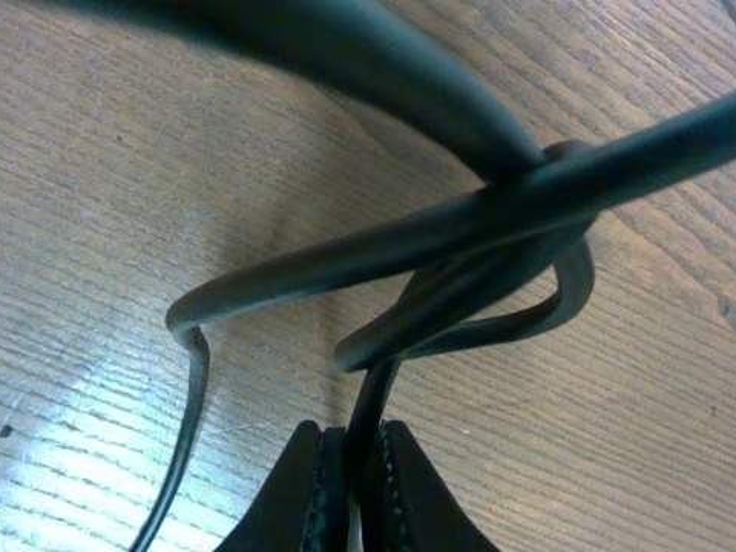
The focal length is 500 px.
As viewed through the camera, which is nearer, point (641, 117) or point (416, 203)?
point (416, 203)

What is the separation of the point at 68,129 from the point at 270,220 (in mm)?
69

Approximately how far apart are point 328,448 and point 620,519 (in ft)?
0.571

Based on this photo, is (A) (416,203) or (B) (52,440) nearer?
(B) (52,440)

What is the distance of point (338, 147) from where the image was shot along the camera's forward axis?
6.98 inches

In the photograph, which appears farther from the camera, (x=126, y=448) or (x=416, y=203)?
(x=416, y=203)

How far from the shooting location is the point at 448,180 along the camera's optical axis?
18.8 cm

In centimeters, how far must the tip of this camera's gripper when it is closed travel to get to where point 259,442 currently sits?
8.1

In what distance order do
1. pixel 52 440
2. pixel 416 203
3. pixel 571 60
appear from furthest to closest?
pixel 571 60
pixel 416 203
pixel 52 440

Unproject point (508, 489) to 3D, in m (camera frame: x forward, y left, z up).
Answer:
(0.189, -0.053, -0.081)

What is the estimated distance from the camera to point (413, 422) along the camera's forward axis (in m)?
0.180

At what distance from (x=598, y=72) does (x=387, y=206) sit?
0.362 feet

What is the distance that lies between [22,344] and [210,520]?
0.081 m

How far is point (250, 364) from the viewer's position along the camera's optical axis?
16.6 cm

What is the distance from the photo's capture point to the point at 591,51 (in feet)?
0.682

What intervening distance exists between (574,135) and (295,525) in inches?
7.57

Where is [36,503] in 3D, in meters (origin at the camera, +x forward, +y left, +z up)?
(0.147, 0.101, -0.069)

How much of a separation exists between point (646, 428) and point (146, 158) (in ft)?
0.714

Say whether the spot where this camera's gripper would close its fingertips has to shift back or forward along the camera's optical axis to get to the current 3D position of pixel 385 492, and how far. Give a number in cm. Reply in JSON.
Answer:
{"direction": "back", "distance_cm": 2.4}

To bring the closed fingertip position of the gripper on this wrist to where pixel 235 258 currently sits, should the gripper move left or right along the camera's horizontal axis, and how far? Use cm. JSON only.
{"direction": "left", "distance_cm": 4.1}

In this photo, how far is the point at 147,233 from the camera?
159 mm

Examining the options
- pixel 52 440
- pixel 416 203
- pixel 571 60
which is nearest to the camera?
pixel 52 440

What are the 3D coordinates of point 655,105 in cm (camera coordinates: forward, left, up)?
(21.6, -12.3, 7.3)

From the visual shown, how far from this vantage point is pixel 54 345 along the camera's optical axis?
15.0 centimetres

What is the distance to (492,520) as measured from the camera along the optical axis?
7.37 inches

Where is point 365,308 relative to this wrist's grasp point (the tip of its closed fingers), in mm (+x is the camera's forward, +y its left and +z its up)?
(82, -3, 22)

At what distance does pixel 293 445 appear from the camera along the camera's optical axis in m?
0.080
